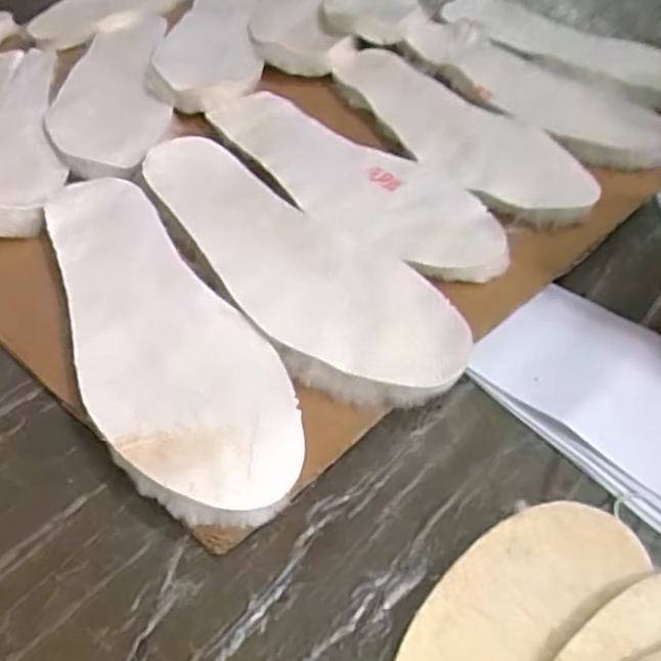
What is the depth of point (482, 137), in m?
0.522
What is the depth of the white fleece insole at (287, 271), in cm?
42.2
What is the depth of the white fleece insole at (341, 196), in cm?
48.6
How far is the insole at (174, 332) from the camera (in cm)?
38.6
